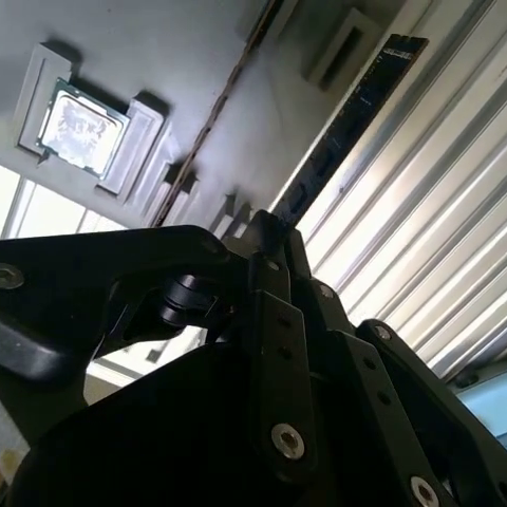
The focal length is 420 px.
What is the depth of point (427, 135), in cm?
22.7
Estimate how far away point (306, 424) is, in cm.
6.7
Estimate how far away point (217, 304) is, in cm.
10.9
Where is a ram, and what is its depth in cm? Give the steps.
Pixel: (354, 117)
Edge pixels: (280, 217), (411, 37)
Size in the image = √((411 − 280)² + (217 − 37)²) = 223 px
True size ≈ 7.1 cm
Distance = focal length × true size / size in the image = 420 × 7.1 / 223 = 13.4 cm
